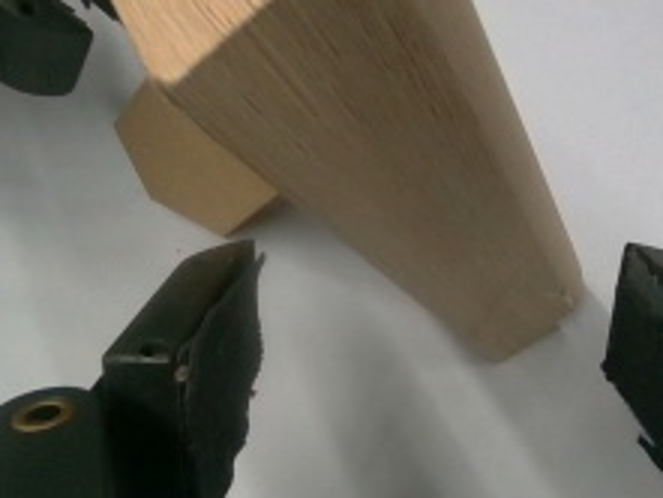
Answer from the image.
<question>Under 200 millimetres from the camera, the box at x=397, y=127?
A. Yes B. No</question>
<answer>A</answer>
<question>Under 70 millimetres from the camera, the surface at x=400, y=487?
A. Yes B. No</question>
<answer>B</answer>
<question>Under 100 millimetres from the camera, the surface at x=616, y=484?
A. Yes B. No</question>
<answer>B</answer>
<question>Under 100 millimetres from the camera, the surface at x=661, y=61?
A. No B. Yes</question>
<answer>A</answer>
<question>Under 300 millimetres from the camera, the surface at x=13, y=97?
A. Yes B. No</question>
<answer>A</answer>
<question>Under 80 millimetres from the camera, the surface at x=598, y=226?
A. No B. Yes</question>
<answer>A</answer>
